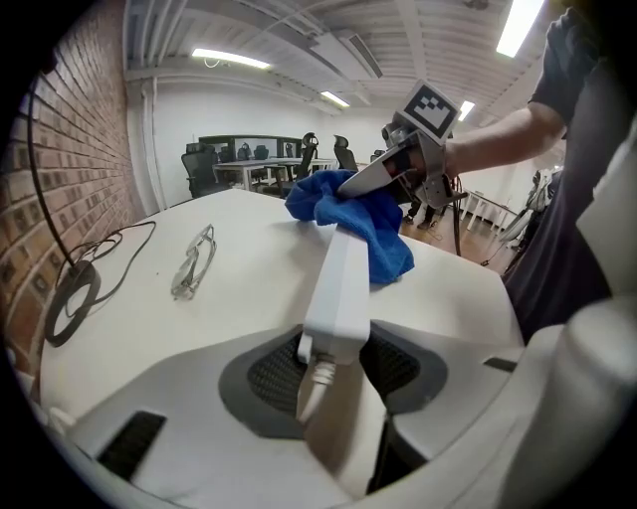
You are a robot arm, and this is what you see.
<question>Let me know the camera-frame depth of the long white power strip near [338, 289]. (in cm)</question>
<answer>9.3</answer>
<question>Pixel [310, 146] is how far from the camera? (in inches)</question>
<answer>62.8</answer>
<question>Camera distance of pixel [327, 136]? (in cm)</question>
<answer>441.9</answer>
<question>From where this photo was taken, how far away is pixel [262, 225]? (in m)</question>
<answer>0.263</answer>
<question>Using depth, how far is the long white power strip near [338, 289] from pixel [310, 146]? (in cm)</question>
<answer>197.5</answer>
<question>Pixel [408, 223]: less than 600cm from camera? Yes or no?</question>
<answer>Yes.</answer>
